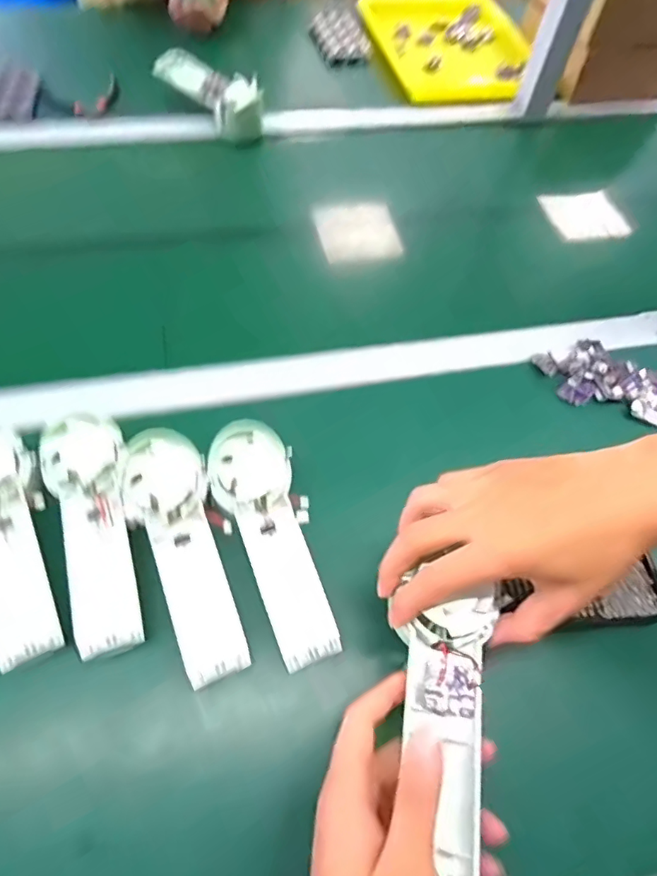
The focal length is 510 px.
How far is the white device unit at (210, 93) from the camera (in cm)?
69.9
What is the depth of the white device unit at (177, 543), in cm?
37.3
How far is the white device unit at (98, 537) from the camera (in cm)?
37.3
